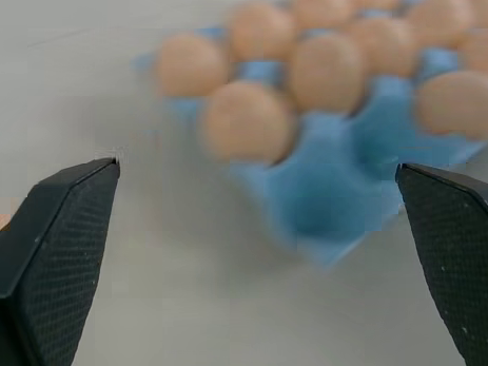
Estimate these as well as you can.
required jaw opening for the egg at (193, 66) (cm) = 3.8
